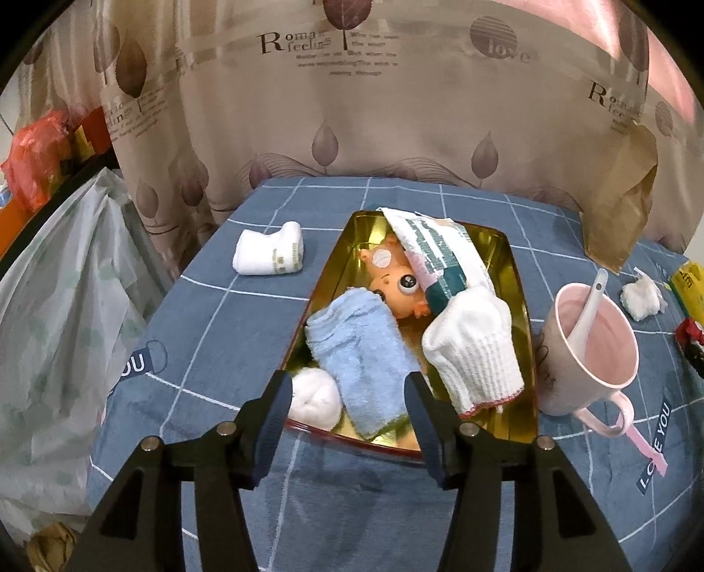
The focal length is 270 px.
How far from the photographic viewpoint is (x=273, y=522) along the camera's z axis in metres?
0.140

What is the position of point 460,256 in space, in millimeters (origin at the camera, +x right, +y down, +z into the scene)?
(97, -40, 213)

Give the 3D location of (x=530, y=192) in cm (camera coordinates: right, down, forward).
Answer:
(34.5, -20.9, 39.2)

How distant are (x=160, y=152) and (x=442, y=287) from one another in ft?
1.900

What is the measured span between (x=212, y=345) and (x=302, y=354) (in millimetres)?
111

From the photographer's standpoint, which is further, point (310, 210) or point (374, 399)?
point (310, 210)

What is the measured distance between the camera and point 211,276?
299 mm

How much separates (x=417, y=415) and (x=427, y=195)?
38.2cm

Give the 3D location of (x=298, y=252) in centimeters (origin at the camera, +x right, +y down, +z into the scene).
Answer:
(-5.4, -5.5, 29.0)

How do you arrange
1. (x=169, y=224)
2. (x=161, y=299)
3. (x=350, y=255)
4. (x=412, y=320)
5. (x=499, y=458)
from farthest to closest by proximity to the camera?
(x=161, y=299) → (x=169, y=224) → (x=350, y=255) → (x=412, y=320) → (x=499, y=458)

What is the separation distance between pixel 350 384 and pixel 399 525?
4.38 inches

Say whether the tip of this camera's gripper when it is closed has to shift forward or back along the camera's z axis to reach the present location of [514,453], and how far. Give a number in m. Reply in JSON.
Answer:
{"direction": "back", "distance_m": 0.068}

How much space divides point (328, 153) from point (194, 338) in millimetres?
368

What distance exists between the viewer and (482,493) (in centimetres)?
4.8

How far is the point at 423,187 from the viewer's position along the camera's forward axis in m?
0.412

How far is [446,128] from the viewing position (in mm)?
350

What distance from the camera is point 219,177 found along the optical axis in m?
0.442

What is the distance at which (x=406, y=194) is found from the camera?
398 mm

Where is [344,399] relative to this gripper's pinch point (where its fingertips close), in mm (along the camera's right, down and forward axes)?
(-2, 32, 49)

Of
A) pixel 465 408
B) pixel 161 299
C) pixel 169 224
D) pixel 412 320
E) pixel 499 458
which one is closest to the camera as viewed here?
pixel 499 458

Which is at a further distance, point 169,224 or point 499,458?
point 169,224

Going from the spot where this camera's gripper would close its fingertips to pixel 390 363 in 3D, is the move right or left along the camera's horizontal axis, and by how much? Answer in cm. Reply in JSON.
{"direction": "right", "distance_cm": 2.9}

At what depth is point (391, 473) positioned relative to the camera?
0.161 m

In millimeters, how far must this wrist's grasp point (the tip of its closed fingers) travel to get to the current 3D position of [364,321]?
72

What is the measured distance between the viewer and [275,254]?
0.942 feet

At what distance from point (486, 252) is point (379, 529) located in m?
0.287

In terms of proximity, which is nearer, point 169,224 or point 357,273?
point 357,273
